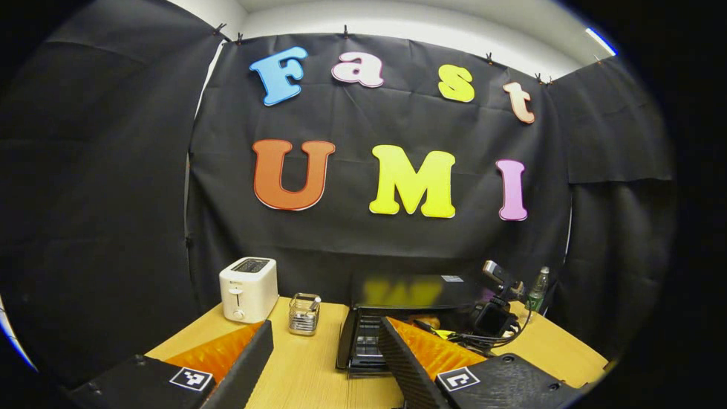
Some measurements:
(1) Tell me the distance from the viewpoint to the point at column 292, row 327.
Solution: Close to 49.1 cm.
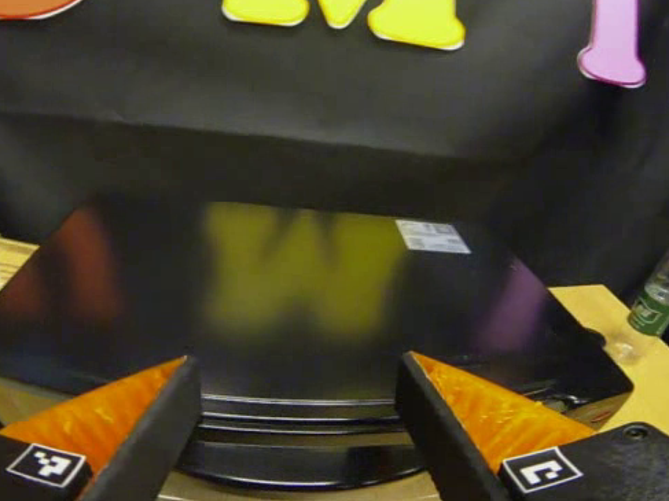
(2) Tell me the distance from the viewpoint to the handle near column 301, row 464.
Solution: Close to 15.8 cm.
